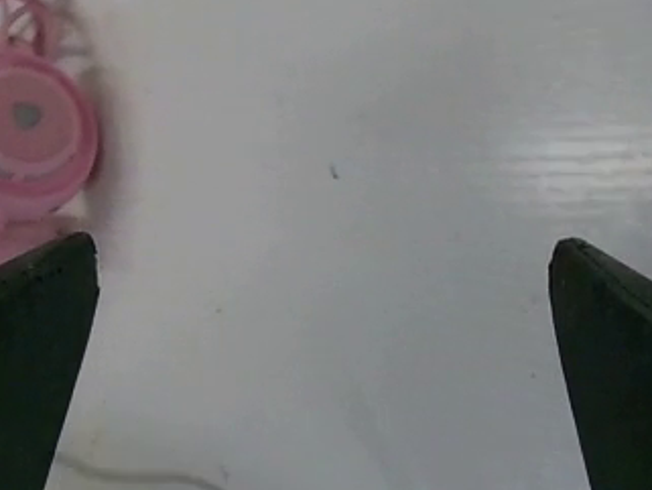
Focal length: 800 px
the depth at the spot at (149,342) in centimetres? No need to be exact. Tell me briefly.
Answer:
Approximately 45cm.
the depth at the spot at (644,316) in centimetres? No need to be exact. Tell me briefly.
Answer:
Approximately 10cm.
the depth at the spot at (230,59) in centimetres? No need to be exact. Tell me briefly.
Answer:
Approximately 40cm.
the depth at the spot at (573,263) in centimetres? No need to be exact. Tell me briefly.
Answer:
Approximately 14cm.
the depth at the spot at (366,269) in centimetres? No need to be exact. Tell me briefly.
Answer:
Approximately 33cm.
